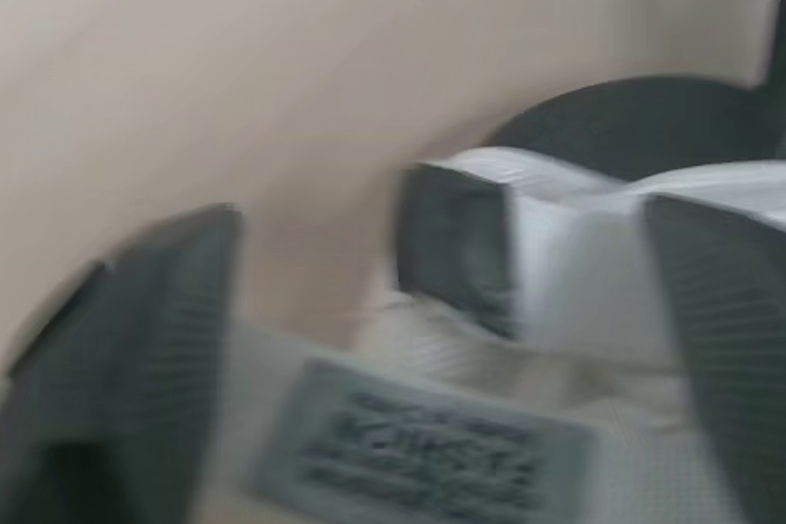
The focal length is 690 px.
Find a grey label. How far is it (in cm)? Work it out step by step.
Location: (420, 449)
Edge pixels: (272, 430), (582, 513)
Span in pixels = sqrt((582 - 272)^2 + (513 - 430)^2) = 321 px
Actual span ≈ 3.9 cm
Distance from the camera = focal length * actual span / span in pixels = 690 * 3.9 / 321 = 8.4 cm
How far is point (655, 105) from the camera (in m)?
0.160
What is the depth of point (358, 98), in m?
0.167
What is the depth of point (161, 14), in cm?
17.8
